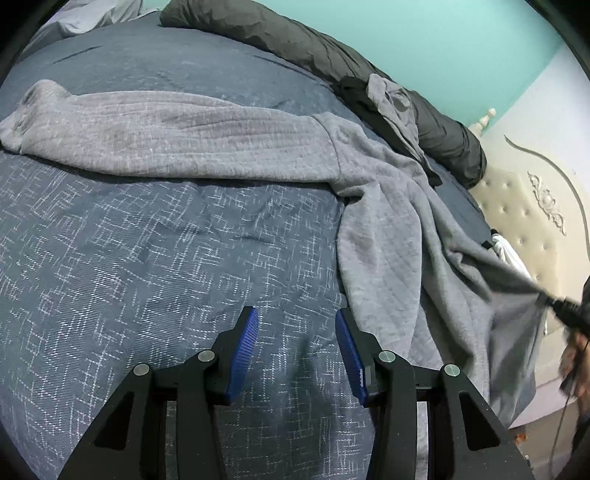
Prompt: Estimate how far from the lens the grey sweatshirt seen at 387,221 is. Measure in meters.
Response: 0.289 m

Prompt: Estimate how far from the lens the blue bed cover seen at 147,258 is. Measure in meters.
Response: 0.131 m

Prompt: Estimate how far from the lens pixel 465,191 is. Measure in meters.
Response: 0.922 m

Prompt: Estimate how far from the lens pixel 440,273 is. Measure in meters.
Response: 0.246 m

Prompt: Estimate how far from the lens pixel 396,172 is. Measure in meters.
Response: 0.368 m

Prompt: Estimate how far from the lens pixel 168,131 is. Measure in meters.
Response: 0.178 m

